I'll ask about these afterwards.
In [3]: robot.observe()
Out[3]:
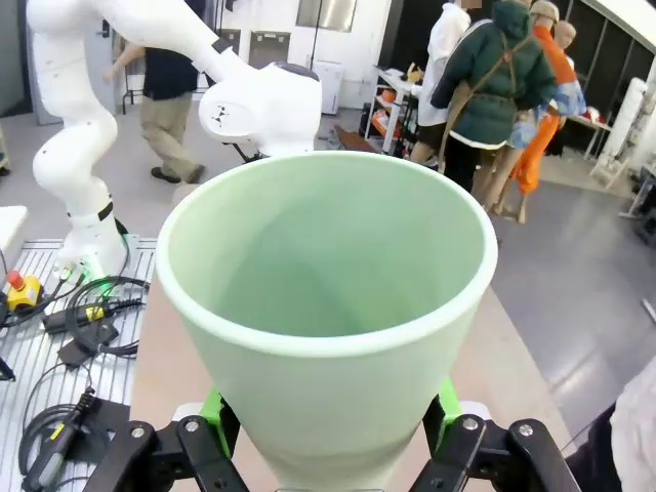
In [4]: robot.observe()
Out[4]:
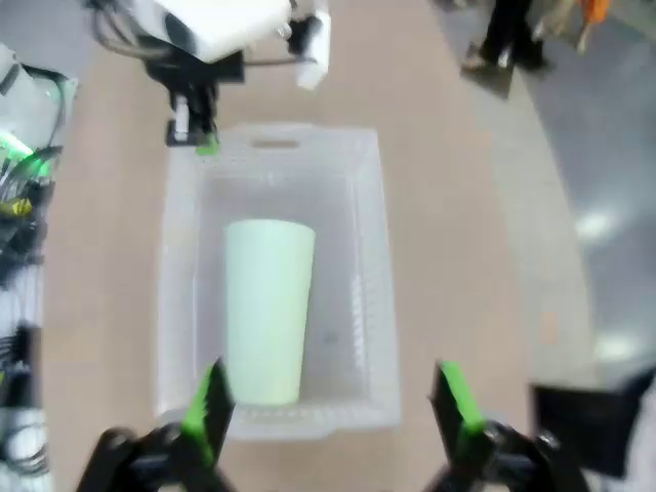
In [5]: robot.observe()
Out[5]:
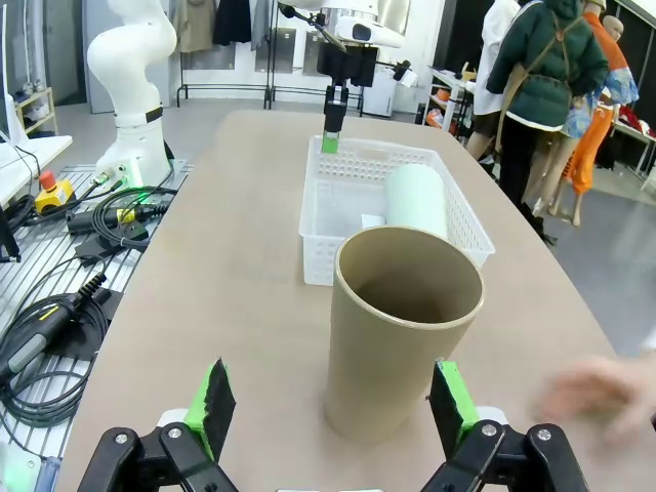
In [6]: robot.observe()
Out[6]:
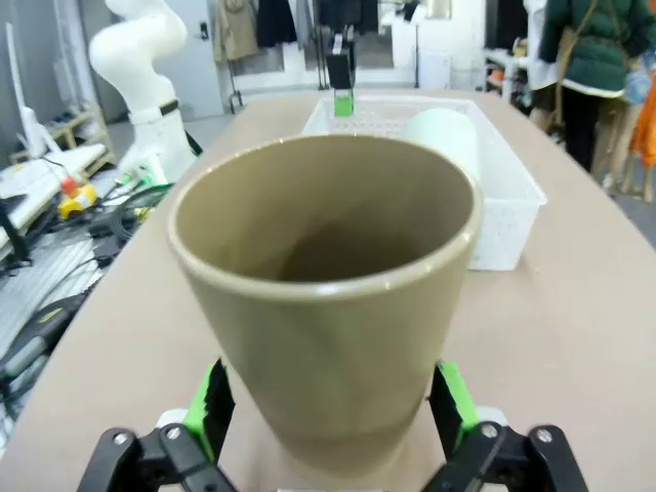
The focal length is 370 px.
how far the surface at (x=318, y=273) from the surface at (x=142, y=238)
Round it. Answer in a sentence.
In the real scene, the surface at (x=318, y=273) and the surface at (x=142, y=238) are separated by 1 ft, point to point.
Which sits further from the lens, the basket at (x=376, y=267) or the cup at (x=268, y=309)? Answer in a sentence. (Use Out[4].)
In terms of distance to the camera, between the cup at (x=268, y=309) and the basket at (x=376, y=267) the larger belongs to the basket.
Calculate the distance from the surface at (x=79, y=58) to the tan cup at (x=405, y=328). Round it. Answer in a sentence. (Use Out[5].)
The actual distance between the surface at (x=79, y=58) and the tan cup at (x=405, y=328) is close to 17 ft.
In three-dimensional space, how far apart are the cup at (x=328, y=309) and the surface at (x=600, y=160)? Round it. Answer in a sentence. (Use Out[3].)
Taking depth into account, the cup at (x=328, y=309) and the surface at (x=600, y=160) are 18 ft apart.
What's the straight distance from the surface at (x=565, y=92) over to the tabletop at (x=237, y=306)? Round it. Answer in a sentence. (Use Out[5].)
The estimated distance from the tabletop at (x=237, y=306) to the surface at (x=565, y=92) is 6 ft.
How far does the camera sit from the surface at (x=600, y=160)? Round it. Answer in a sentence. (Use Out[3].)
The surface at (x=600, y=160) has a depth from the camera of 13 ft.
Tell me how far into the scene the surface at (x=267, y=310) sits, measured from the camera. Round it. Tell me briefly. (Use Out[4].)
The surface at (x=267, y=310) sits 1 ft from the camera.
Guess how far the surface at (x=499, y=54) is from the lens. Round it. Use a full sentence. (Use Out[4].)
The camera's distance to the surface at (x=499, y=54) comes out to 5 ft.
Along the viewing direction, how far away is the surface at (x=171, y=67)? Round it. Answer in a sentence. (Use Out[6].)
Looking through the camera, the surface at (x=171, y=67) is about 10 ft away.
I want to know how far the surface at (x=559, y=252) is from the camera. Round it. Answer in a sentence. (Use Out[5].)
The surface at (x=559, y=252) appears at a camera distance of 7 ft.
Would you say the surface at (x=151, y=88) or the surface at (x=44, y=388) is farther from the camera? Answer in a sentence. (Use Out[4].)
In terms of distance to the camera, between the surface at (x=151, y=88) and the surface at (x=44, y=388) the larger belongs to the surface at (x=151, y=88).
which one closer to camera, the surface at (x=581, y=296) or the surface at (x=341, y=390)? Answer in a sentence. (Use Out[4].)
Between the surface at (x=581, y=296) and the surface at (x=341, y=390), the one that comes first in depth is the surface at (x=341, y=390).
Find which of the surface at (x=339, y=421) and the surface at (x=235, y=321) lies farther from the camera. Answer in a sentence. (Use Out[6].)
Out of the surface at (x=339, y=421) and the surface at (x=235, y=321), the one further from the camera is the surface at (x=339, y=421).
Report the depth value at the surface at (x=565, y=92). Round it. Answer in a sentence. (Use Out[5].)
The camera sees the surface at (x=565, y=92) at a depth of 5 ft.
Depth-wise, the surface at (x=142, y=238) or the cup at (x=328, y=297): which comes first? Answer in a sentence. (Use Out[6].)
Between the surface at (x=142, y=238) and the cup at (x=328, y=297), the lens is nearest to the cup at (x=328, y=297).
